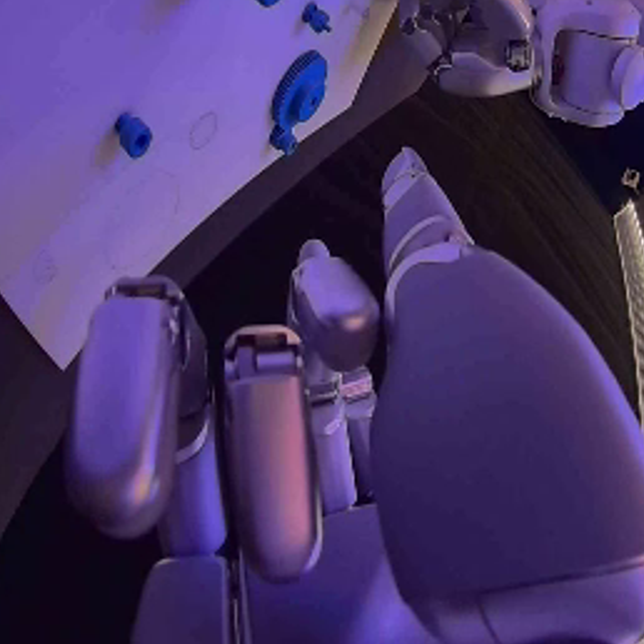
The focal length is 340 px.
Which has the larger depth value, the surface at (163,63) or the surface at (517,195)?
surface at (517,195)
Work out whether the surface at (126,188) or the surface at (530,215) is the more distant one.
surface at (530,215)
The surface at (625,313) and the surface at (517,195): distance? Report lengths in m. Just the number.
1.09
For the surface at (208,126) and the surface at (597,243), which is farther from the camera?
surface at (597,243)
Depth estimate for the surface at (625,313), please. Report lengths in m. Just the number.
1.60
